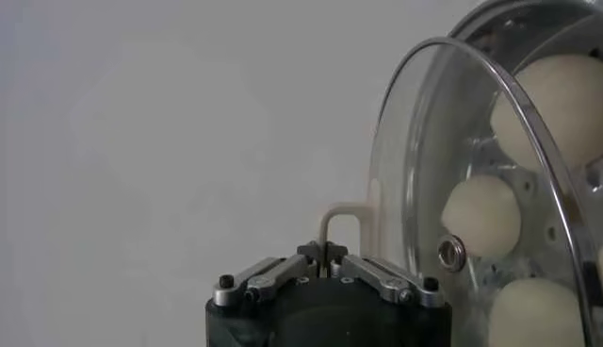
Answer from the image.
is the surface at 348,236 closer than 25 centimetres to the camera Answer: no
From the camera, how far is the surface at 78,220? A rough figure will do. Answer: around 55 centimetres
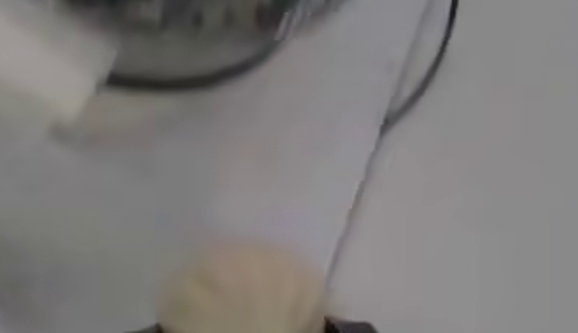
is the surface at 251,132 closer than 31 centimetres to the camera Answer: no
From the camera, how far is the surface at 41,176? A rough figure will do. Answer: around 44 centimetres
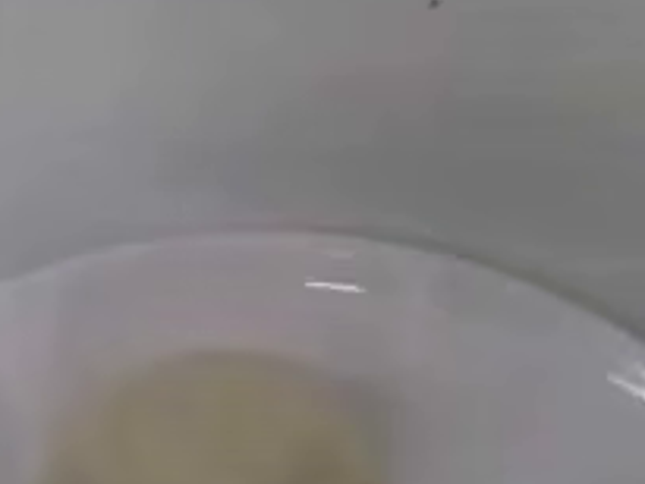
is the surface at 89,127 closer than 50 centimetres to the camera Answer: yes
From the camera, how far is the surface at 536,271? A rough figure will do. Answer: around 28 centimetres
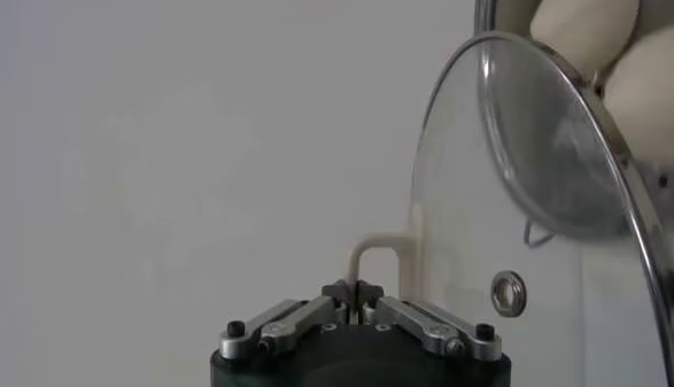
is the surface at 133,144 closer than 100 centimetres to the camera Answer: yes
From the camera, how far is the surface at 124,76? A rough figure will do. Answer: around 54 centimetres
